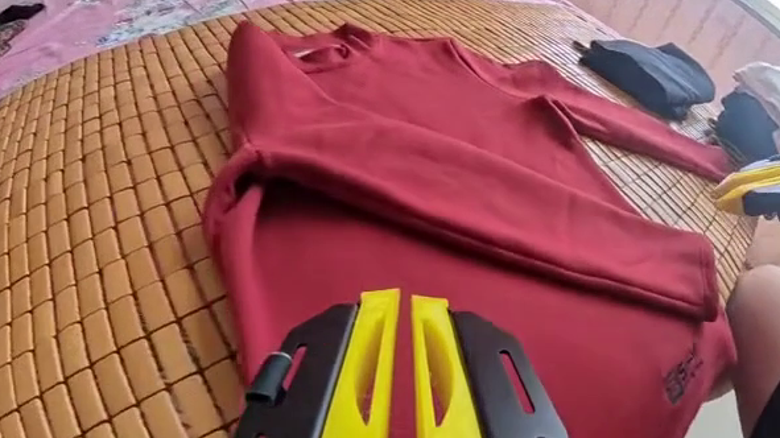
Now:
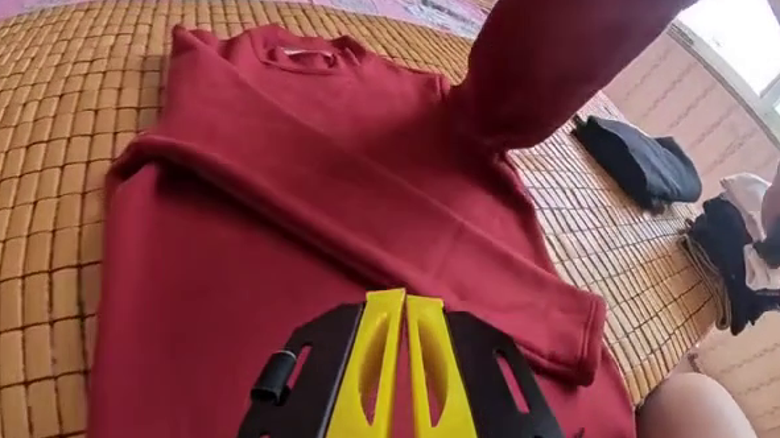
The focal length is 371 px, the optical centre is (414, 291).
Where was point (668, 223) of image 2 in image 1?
[693, 127]
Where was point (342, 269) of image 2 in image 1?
[445, 246]
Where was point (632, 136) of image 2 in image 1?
[637, 51]
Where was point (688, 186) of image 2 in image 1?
[702, 87]
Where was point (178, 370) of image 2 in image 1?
hidden
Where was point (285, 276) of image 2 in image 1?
[397, 266]
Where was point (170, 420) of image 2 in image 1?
out of view
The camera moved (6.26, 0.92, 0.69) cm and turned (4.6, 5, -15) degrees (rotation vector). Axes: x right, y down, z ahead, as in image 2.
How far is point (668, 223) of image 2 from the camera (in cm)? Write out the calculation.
Same point in image 1: (693, 127)
Lens distortion: too large to triangulate
Estimated depth ≈ 70.9 cm
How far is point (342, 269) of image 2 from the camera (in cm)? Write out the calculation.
Same point in image 1: (445, 246)
Lens distortion: small
With the camera's turn undone = (445, 246) rotated by (-4.6, -5, 15) degrees = (419, 281)
Parallax in x = 419 - 342 = 77 px
Pixels from centre = 419 - 414 = 5 px
Depth = (focal length × move right - pixels from centre × move ahead) / parallax = (371 × 6.26 - 5 × 0.69) / 77 = (2322.46 - 3.45) / 77 = 2319.01 / 77 = 30.1 cm
